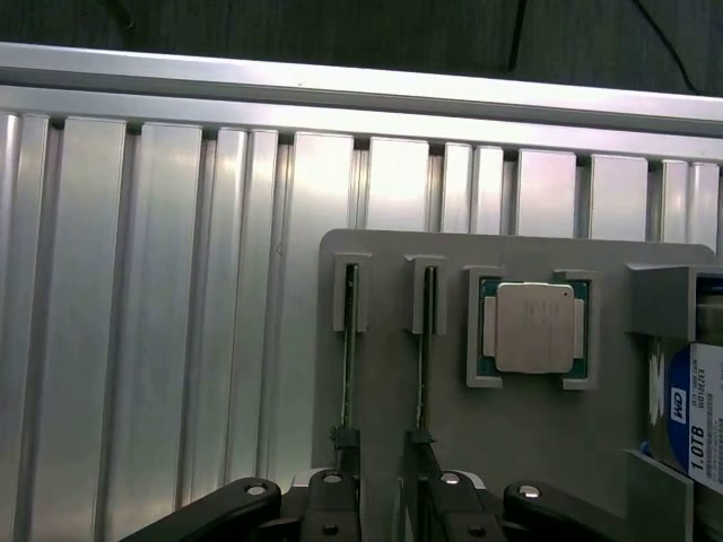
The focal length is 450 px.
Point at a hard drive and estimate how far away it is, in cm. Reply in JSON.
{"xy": [691, 422], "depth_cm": 19.2}
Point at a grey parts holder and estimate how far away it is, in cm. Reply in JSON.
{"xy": [508, 440], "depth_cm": 22.2}
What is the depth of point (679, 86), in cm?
113.6
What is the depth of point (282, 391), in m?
0.226
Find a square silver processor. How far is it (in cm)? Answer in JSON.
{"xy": [533, 328], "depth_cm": 21.1}
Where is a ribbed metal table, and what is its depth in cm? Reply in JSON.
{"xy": [159, 316], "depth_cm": 22.9}
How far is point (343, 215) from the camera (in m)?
0.232
